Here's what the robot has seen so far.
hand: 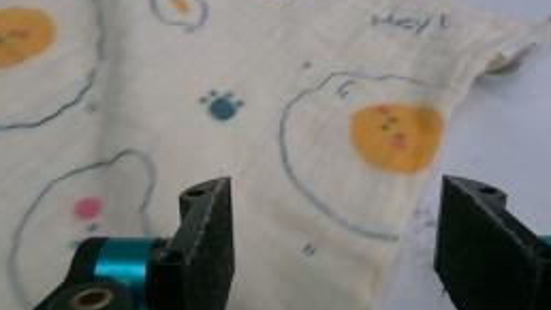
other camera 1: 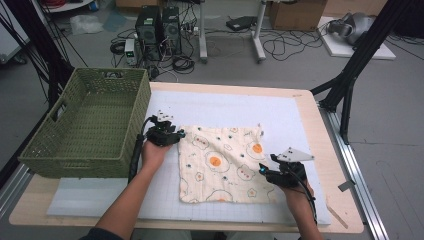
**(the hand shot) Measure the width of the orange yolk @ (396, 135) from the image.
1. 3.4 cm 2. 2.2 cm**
1.

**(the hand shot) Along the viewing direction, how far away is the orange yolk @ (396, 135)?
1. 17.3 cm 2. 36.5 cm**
1.

